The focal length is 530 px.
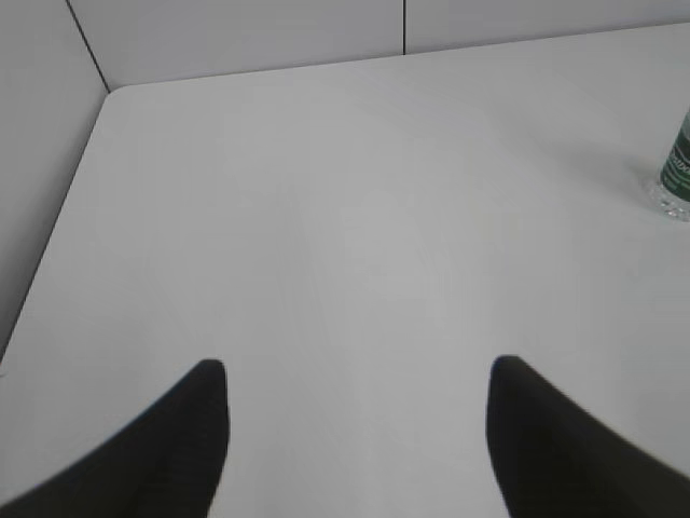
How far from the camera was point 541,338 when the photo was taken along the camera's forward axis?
405mm

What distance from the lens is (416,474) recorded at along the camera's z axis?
34.7 cm

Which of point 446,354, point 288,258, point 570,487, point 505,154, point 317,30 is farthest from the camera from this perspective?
point 317,30

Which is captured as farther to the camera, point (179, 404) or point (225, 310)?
point (225, 310)

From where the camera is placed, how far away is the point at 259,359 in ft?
1.364

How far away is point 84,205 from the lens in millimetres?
562

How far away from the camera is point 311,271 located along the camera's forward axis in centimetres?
47.2

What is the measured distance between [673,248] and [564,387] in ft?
0.566

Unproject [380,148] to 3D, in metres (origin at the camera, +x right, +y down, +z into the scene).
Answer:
(0.038, -0.101, 0.578)

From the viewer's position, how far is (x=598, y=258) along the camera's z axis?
452 millimetres

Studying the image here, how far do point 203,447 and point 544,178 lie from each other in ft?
1.599

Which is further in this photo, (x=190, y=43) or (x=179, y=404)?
(x=190, y=43)

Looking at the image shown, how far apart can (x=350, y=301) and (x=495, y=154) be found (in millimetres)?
233

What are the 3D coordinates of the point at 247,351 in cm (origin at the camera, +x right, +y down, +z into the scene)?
(-7.8, 8.7, 42.3)

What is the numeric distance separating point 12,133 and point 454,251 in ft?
1.439

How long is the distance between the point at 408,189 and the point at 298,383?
228 millimetres

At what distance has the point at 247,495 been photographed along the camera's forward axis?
34.8cm

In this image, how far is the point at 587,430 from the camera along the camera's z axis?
0.084 meters

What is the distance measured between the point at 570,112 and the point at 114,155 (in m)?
0.516

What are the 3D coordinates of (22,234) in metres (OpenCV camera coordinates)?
(-0.316, -0.007, 0.524)

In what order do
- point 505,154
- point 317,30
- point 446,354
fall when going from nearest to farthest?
point 446,354 → point 505,154 → point 317,30

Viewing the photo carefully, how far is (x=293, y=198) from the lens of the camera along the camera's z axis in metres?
0.538
